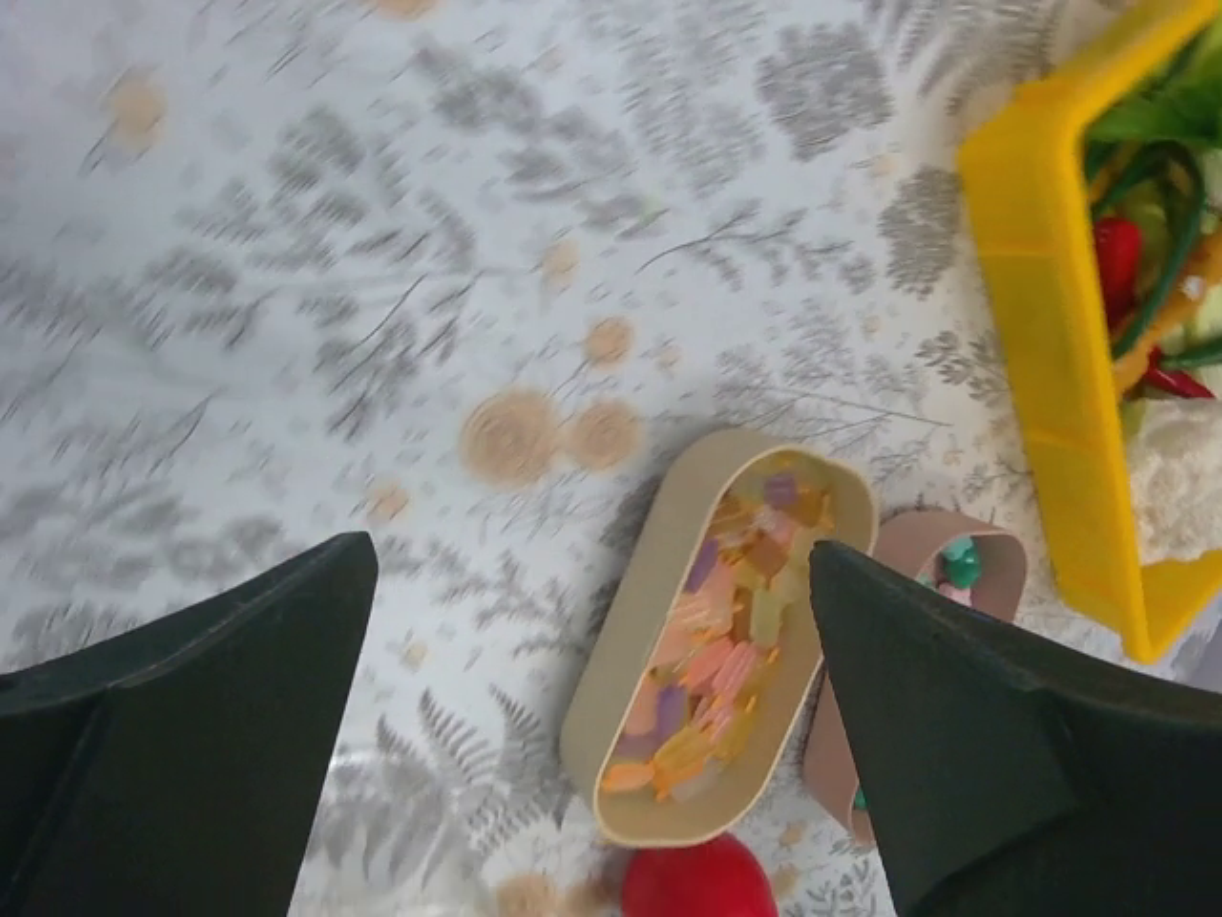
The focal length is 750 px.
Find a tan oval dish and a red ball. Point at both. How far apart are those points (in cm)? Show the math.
Tan oval dish: pixel (715, 463), depth ≈ 30.3 cm
Red ball: pixel (711, 879), depth ≈ 35.2 cm
Gap in the image plane ≈ 19.7 cm
Depth gap = 35.2 - 30.3 = 4.9 cm
Straight-line distance = √(gap in the image plane² + depth gap²) = √(19.7² + 4.9²) = 20.3 cm
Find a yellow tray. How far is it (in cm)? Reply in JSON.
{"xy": [1020, 163], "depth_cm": 32.4}
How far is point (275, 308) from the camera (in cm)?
24.0
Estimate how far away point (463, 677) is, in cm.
31.2
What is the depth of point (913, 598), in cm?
10.8
